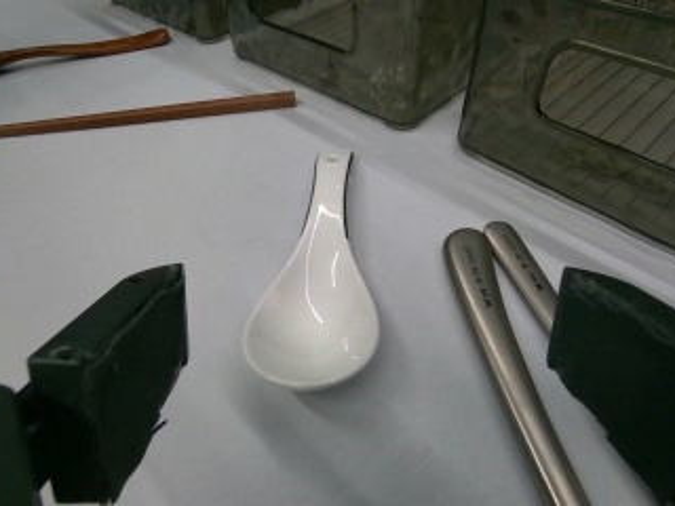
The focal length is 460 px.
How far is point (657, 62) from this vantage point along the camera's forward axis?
14.6 cm

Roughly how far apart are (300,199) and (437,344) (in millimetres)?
91

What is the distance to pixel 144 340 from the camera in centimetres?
7.4

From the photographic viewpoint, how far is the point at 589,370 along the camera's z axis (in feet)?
0.253

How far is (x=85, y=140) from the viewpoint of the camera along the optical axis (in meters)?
0.249

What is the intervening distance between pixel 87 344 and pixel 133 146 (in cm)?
20.6

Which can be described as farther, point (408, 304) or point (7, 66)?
point (7, 66)

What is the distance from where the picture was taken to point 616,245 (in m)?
0.180

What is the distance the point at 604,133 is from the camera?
224mm

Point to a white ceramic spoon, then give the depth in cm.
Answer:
(319, 306), 15.8 cm

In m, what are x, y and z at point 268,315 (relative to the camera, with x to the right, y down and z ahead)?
(-0.023, 0.021, 0.151)

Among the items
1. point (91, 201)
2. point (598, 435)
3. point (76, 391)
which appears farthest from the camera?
point (91, 201)

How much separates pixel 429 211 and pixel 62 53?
0.936 ft

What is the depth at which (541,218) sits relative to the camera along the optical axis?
0.627 feet

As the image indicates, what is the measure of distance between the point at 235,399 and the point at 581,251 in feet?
0.455

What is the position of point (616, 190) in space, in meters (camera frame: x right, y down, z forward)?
(0.107, -0.024, 0.179)

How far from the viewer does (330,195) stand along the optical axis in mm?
189

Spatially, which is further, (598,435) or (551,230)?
(551,230)
